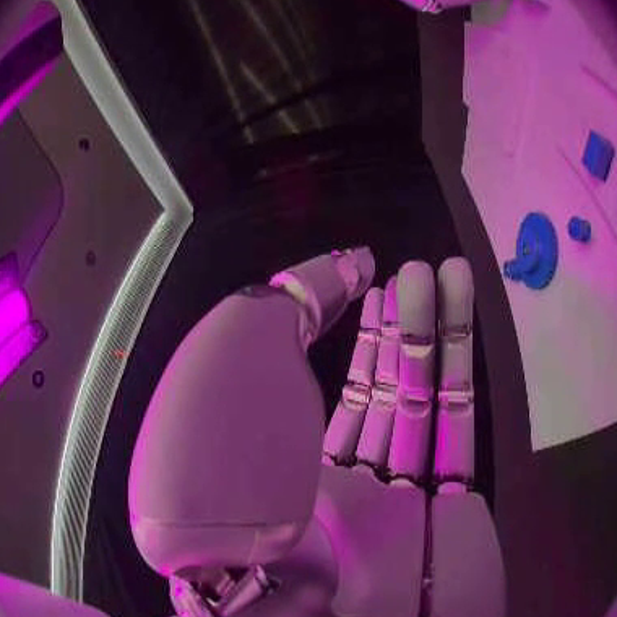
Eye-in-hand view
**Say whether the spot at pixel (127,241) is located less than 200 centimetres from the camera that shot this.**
yep

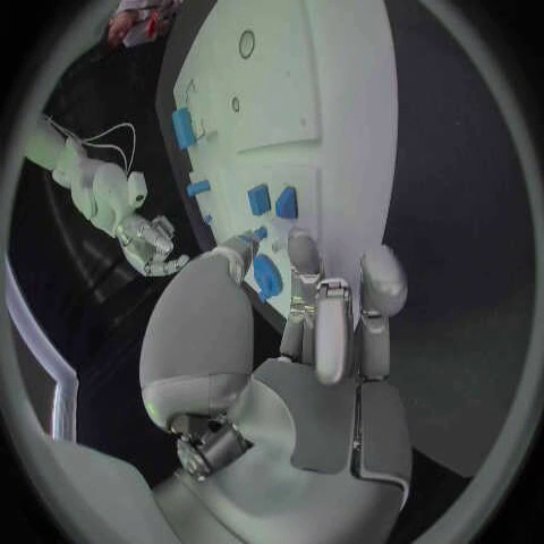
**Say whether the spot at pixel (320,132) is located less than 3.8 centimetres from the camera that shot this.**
nope

